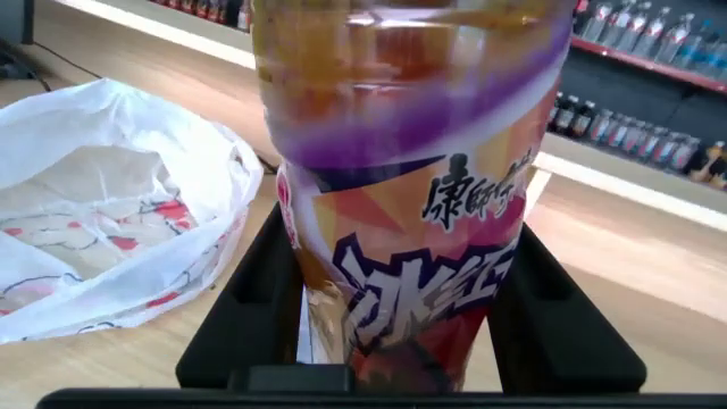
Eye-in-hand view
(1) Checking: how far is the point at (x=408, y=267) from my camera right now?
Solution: 2.9 in.
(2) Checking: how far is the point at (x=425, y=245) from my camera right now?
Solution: 2.9 in.
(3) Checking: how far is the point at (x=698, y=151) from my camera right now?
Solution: 61.5 in.
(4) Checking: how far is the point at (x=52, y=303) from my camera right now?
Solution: 10.4 in.
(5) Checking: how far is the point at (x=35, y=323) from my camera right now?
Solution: 10.1 in.
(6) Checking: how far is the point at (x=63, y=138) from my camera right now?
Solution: 16.5 in.
